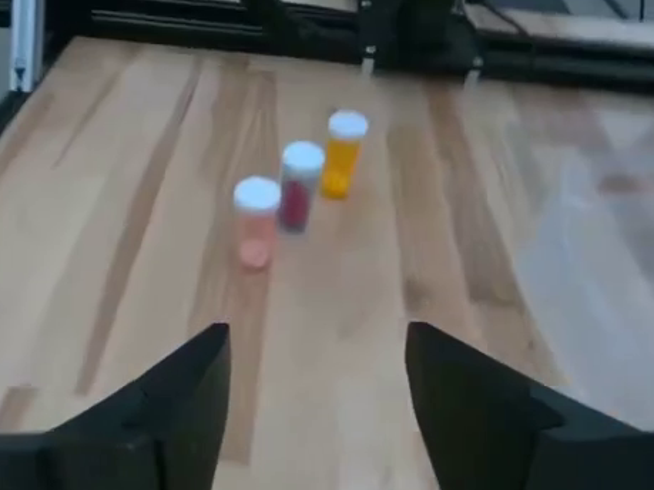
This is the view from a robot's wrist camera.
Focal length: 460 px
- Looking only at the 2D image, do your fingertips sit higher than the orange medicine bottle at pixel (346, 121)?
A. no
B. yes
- A.
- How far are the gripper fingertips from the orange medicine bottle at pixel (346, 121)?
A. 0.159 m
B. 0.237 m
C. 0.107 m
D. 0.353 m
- B.
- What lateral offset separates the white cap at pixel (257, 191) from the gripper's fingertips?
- 0.013 m left
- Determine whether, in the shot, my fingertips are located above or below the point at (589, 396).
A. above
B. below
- A.
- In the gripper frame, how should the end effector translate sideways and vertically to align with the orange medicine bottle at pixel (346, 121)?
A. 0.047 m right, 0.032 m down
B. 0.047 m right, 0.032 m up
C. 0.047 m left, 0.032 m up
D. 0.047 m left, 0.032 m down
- B.
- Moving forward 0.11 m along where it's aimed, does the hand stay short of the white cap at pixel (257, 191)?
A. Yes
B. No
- A.
